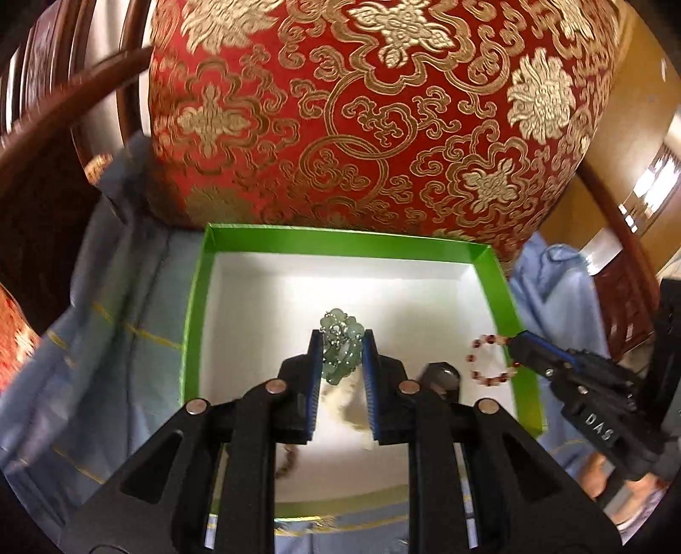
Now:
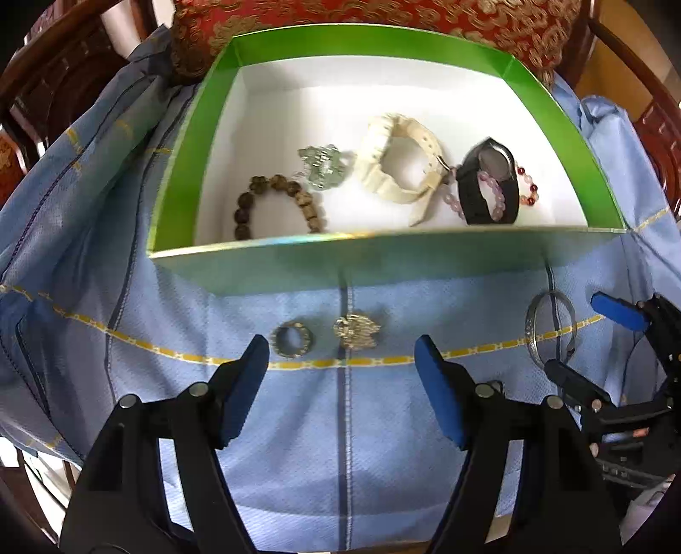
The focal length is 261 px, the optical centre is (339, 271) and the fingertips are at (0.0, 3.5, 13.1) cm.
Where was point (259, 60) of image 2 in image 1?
[236, 249]
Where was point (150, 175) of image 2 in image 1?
[135, 364]
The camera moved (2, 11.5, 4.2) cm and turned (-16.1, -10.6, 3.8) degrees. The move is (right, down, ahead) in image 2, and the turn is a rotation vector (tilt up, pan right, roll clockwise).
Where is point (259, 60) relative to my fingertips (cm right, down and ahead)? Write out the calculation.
Same point in image 1: (236, 249)
Lens distortion: too large to triangulate
Estimated depth ≈ 16.8 cm
Right of the camera ≈ -7.1 cm
Down from the camera ≈ -18.7 cm
Offset = (right, down, depth) - fingertips = (-7.1, -18.7, 16.8) - (0.0, 3.5, 13.1) = (-7.1, -22.2, 3.7) cm
Between the fingers? no
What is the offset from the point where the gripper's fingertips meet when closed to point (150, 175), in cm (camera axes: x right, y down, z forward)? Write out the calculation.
Same point in image 1: (135, 364)
Lens distortion: too large to triangulate
Estimated depth ≈ 16.4 cm
Right of the camera ≈ -15.7 cm
Down from the camera ≈ -7.9 cm
Offset = (right, down, depth) - fingertips = (-15.7, -7.9, 16.4) - (0.0, 3.5, 13.1) = (-15.7, -11.4, 3.3) cm
Between the fingers? no
